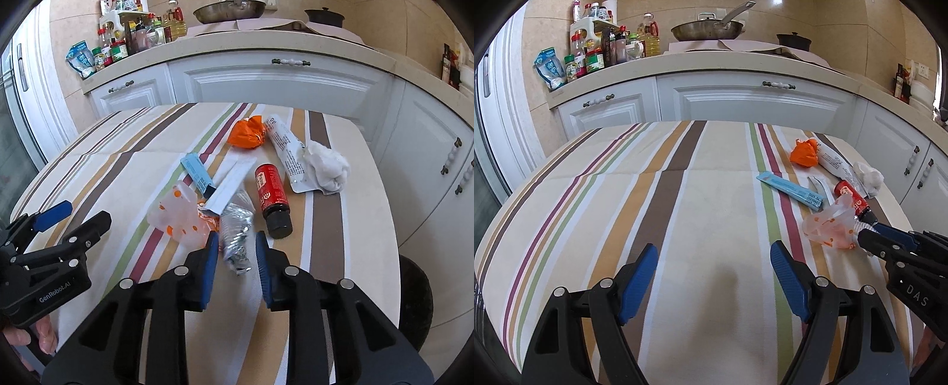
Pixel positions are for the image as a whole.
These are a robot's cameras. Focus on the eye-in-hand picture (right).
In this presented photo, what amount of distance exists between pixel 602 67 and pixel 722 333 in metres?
0.739

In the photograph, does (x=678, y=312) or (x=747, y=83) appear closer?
(x=678, y=312)

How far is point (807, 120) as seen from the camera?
588 mm

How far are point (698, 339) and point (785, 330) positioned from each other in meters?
0.061

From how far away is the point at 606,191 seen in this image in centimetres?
21.2

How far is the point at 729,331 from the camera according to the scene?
0.100 meters

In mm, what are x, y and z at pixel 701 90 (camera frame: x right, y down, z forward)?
(-38, -337, 494)

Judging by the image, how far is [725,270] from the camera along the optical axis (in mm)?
137

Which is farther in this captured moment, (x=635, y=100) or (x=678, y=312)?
(x=635, y=100)

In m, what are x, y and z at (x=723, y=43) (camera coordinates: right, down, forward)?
(0.036, -0.554, 0.472)

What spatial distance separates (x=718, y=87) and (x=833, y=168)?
43.5 centimetres

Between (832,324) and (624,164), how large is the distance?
0.301m

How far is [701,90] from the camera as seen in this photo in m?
0.494

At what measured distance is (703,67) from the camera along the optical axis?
16.82 inches

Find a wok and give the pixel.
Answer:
(707, 28)

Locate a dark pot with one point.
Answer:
[794, 40]

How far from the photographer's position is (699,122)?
15.37 inches

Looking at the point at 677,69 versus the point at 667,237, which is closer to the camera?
the point at 667,237

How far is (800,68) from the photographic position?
0.434 meters
